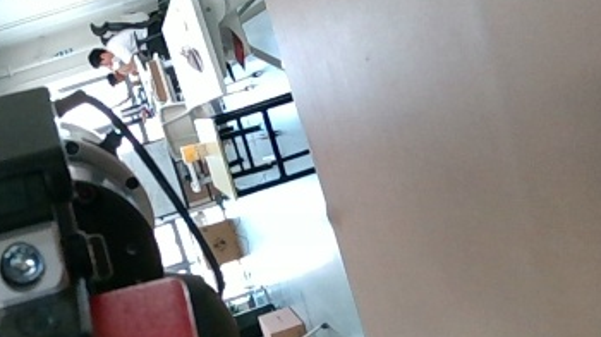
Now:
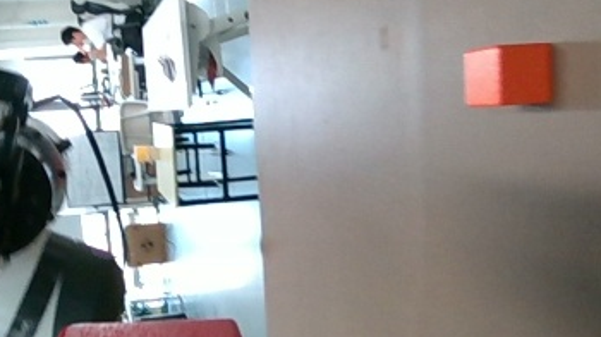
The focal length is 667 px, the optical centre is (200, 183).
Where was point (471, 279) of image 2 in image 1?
[593, 192]
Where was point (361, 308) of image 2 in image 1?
[457, 259]
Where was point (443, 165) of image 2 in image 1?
[523, 62]
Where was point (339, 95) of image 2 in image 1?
[375, 23]
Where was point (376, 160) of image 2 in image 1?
[437, 83]
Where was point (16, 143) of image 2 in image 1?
moved
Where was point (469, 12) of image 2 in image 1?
out of view
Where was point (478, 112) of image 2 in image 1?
out of view
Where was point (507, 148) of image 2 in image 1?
out of view
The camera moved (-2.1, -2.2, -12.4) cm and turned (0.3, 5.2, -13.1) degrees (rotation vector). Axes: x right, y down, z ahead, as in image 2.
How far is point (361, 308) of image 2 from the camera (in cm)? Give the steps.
Same point in image 1: (457, 259)
Lens distortion: small
Without the rotation = (457, 259) rotated by (-0.3, -5.2, 13.1) degrees = (367, 308)
Parallax in x = 367 − 361 = 6 px, too small to triangulate
Estimated depth ≈ 98.6 cm
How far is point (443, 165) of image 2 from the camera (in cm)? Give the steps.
Same point in image 1: (523, 62)
Lens distortion: small
Without the rotation = (523, 62) rotated by (-0.3, -5.2, 13.1) degrees = (469, 137)
Parallax in y = 137 − 165 = -28 px
Pixels from centre = 137 − 183 = -46 px
Depth = (focal length × move down − pixels from centre × move ahead) / parallax = (667 × (-2.2) − (-46) × (-12.4)) / (-28) = (-1467.4 − 570.4) / (-28) = -2037.8 / (-28) = 72.8 cm
